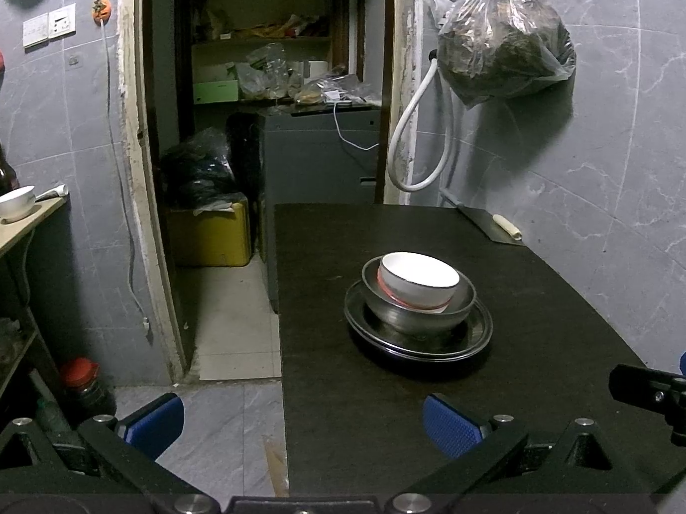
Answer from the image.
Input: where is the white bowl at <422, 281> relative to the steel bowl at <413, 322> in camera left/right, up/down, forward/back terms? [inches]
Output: right by 0.4 / up by 1.6 / forward by 0.1
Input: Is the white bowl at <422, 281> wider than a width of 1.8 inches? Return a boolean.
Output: True
